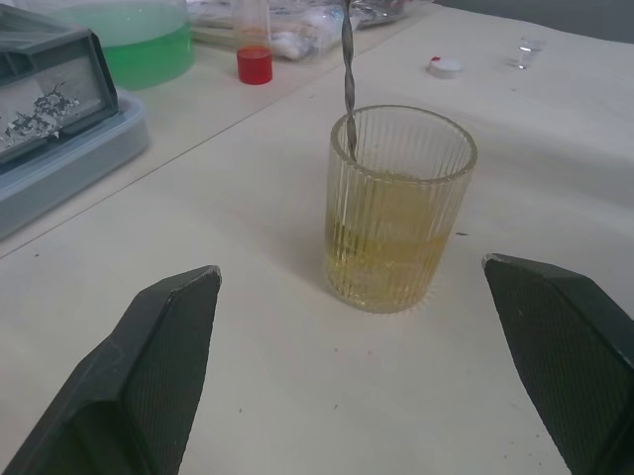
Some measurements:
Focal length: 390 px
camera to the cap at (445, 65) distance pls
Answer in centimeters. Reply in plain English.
44.7 centimetres or so.
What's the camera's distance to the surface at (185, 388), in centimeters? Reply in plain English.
Maybe 7.5 centimetres.
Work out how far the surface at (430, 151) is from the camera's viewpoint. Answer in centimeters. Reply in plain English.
The depth is 20.7 centimetres.
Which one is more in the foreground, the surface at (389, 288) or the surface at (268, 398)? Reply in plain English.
The surface at (268, 398) is the nearer one.
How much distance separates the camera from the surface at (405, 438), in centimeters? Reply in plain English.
16.8 centimetres, roughly.
